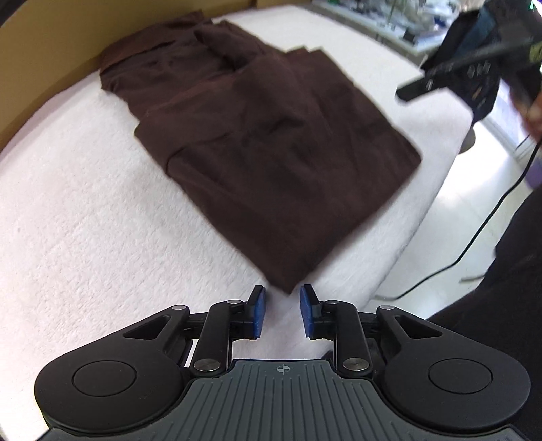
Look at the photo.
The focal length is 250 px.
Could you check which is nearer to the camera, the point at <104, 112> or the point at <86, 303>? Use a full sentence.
Of the point at <104, 112> and the point at <86, 303>, the one in front from the camera's view is the point at <86, 303>.

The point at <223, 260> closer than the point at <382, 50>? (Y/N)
Y

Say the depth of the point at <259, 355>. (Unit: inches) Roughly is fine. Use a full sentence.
The range from the camera to the point at <259, 355> is 6 inches.

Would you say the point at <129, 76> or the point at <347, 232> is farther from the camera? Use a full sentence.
Given the point at <129, 76> and the point at <347, 232>, the farther one from the lens is the point at <129, 76>.

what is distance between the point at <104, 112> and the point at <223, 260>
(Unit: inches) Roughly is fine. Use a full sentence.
A straight line from the point at <104, 112> to the point at <223, 260> would be 9 inches long.

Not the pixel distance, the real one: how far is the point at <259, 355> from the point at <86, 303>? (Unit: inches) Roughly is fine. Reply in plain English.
Straight-line distance, the point at <259, 355> to the point at <86, 303>: 6 inches.

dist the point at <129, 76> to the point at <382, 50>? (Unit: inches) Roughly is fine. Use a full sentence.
The real-world distance between the point at <129, 76> and the point at <382, 50> is approximately 16 inches.

